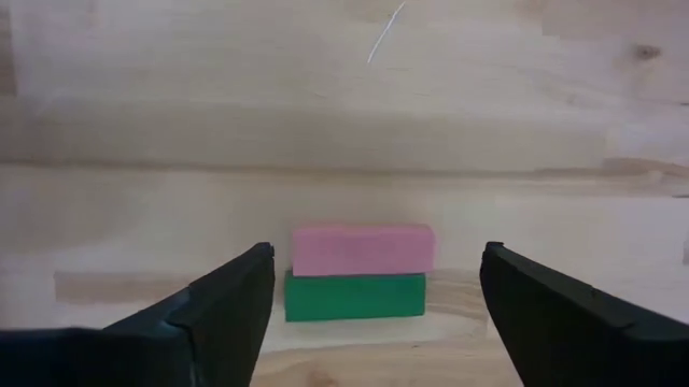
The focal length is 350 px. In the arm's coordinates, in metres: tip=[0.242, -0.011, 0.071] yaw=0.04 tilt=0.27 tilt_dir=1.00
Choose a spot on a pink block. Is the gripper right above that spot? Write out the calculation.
Pink block: at (362, 249)
Spot straight below the gripper: (343, 212)
Offset right in the image ~ 0.009 m
Offset up in the image ~ -0.020 m
Image right, in the arm's axes = (cos(yaw), sin(yaw)) = (cos(0.04), sin(0.04)) = (0.999, 0.040)
Image up, in the arm's axes = (-sin(yaw), cos(yaw)) = (-0.040, 0.999)
Move = offset right * image right + offset up * image up = 0.009 * (0.999, 0.040) + (-0.020) * (-0.040, 0.999) = (0.010, -0.020) m
Goal = tip + move = (0.242, -0.011) + (0.010, -0.020) = (0.252, -0.031) m
Distance to move = sqrt(0.010**2 + (-0.020)**2) = 0.022 m
Lined up (within 0.02 m)? 0.022 >= 0.02, so no
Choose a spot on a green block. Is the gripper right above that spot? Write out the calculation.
Green block: at (353, 298)
Spot straight below the gripper: (343, 212)
Offset right in the image ~ 0.003 m
Offset up in the image ~ -0.043 m
Image right, in the arm's axes = (cos(yaw), sin(yaw)) = (cos(0.04), sin(0.04)) = (0.999, 0.040)
Image up, in the arm's axes = (-sin(yaw), cos(yaw)) = (-0.040, 0.999)
Move = offset right * image right + offset up * image up = 0.003 * (0.999, 0.040) + (-0.043) * (-0.040, 0.999) = (0.005, -0.043) m
Goal = tip + move = (0.242, -0.011) + (0.005, -0.043) = (0.247, -0.054) m
Distance to move = sqrt(0.005**2 + (-0.043)**2) = 0.043 m
Lined up (within 0.02 m)? 0.043 >= 0.02, so no
